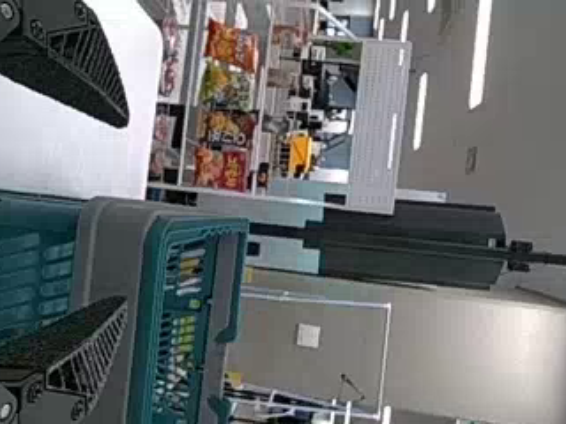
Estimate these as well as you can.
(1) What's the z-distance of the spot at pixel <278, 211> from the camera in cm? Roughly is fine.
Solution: 234
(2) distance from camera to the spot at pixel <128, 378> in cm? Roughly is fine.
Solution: 24
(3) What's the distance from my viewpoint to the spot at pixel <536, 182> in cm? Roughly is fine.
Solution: 286
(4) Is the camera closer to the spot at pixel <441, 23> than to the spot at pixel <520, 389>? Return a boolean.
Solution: false
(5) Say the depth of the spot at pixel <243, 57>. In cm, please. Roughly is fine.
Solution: 156
